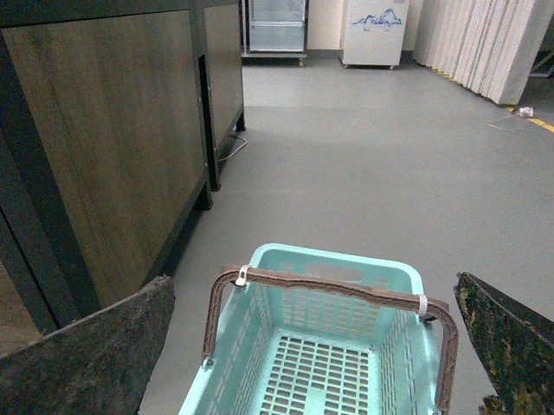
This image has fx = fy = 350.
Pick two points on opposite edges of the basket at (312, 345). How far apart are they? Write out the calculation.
Real span: about 27.1 cm
Opposite edges: (206, 329), (455, 329)
Span in the image = 455 - 206 = 249 px
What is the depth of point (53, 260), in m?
0.407
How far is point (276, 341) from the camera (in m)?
0.664
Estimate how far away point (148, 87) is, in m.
0.651
